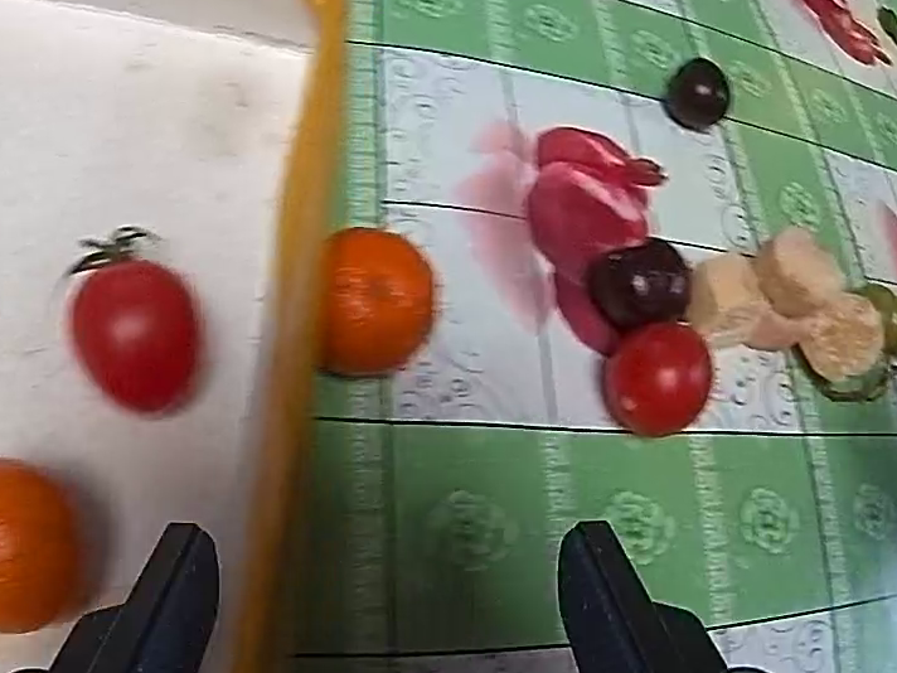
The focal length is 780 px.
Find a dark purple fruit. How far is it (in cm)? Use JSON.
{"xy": [638, 282], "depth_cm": 21.0}
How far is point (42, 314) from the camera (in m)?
0.181
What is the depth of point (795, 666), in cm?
19.1
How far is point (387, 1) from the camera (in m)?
0.266
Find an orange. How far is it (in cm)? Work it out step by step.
Location: (378, 289)
Endpoints: (377, 373), (381, 231)
Size in the image = sqrt((381 - 377)^2 + (373 - 231)^2) = 142 px
Real size: about 3.4 cm
Distance = focal length * real size / size in the image = 780 * 3.4 / 142 = 18.7 cm
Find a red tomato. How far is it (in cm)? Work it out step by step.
Location: (659, 373)
Endpoints: (647, 326), (668, 432)
Size in the image = sqrt((668 - 647)^2 + (432 - 326)^2) = 108 px
Real size: about 2.9 cm
Distance = focal length * real size / size in the image = 780 * 2.9 / 108 = 20.9 cm
